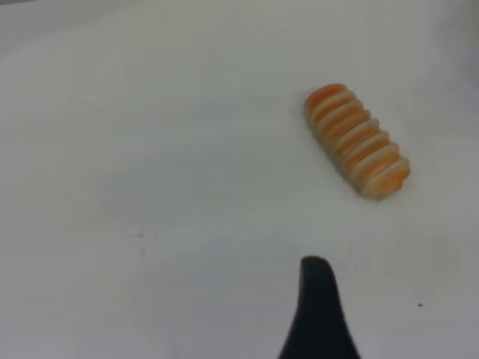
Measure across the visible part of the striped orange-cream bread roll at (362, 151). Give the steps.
Real span ≈ 14.6 cm
Edges: (315, 91), (394, 192)
Span in the image = √((394 − 315)² + (192 − 91)²) = 128 px
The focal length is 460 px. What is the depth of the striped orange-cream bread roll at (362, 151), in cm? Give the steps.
Depth = focal length × real span / span in the image = 460 × 14.6 / 128 = 52.5 cm
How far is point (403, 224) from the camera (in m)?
0.50
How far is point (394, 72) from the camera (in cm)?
58.1
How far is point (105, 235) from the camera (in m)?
0.50
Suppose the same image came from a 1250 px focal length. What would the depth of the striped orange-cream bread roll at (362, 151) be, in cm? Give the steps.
Depth = focal length × real span / span in the image = 1250 × 14.6 / 128 = 142.6 cm
